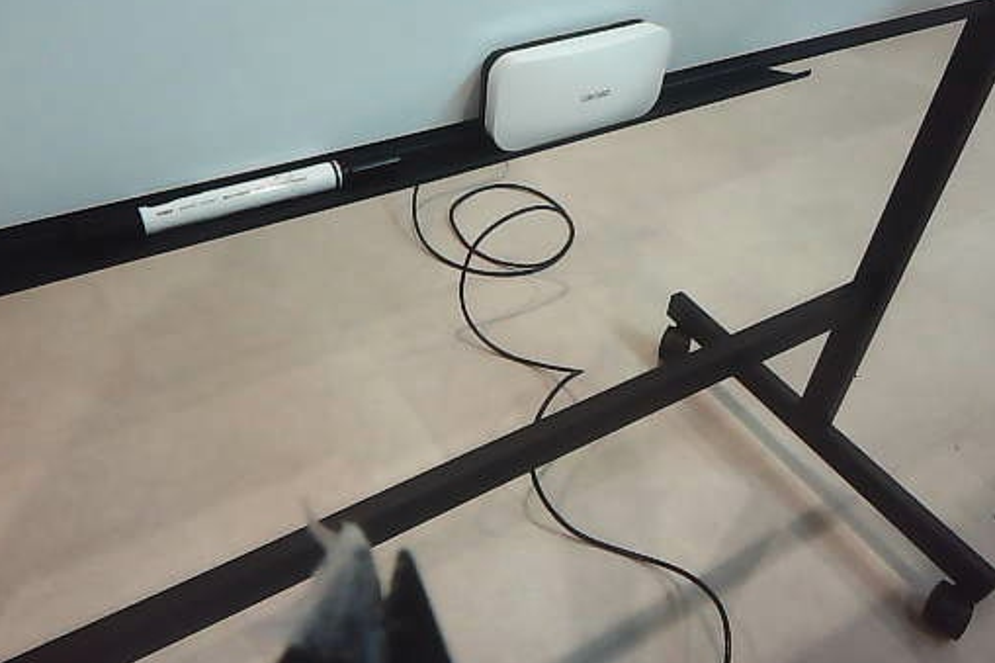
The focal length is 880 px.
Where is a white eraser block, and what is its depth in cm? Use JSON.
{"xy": [575, 85], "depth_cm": 53.3}
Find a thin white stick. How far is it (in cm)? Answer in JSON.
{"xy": [239, 194], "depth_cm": 47.0}
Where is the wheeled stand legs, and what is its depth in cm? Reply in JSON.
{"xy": [837, 442], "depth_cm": 110.3}
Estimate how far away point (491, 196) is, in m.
1.68
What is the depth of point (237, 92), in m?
0.45
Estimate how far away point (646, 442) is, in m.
1.23
